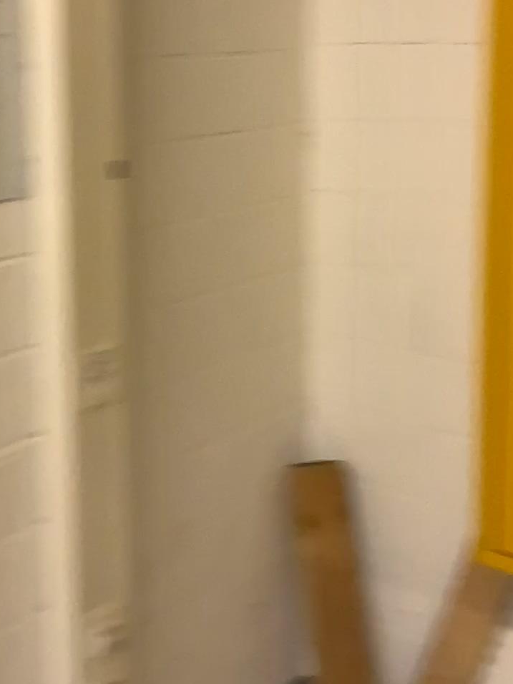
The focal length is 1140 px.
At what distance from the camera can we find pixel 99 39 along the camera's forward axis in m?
1.90

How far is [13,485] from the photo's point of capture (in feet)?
6.12

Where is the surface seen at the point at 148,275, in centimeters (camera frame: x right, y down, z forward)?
(-20, -12, 212)

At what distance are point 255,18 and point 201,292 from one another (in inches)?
21.9

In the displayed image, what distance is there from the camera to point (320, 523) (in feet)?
7.91

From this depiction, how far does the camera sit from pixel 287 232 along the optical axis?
7.69ft

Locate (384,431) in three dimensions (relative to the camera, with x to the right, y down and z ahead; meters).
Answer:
(0.25, 0.17, 2.32)

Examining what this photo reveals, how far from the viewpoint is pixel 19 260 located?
5.84 ft

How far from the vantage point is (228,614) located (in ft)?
8.26

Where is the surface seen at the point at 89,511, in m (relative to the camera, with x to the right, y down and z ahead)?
(-0.30, 0.30, 2.06)

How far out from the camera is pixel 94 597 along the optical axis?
211cm

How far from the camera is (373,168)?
2.19m

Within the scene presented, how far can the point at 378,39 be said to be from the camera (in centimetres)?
211
